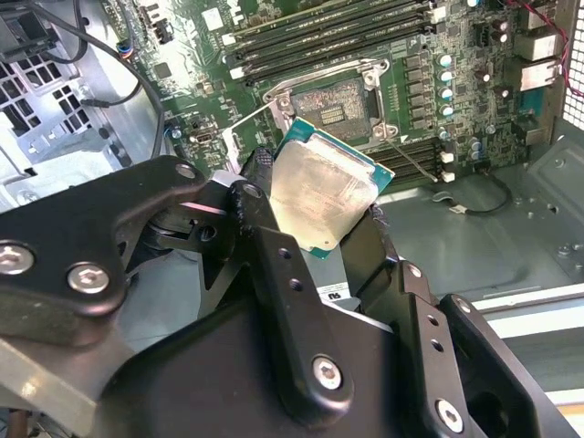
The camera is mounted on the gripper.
1. Is point (91, 283) at less than 5in from the camera? Write 1 for yes and 0 for no.
1
2. Guess how far point (582, 110) is from the lens. Answer in inches.
9.5
3. Looking at this photo, is point (204, 359) or point (161, 63) farther from where the picture was taken?
point (161, 63)
4. how far behind point (17, 339), depth-wise, is point (109, 25) (inches)?
8.7
5. Point (491, 352): more than 8in from the lens or not? Write 1 for yes and 0 for no.
0
6. Tell me how far it is between point (91, 283) and point (109, 25). Answer in inches.
11.4
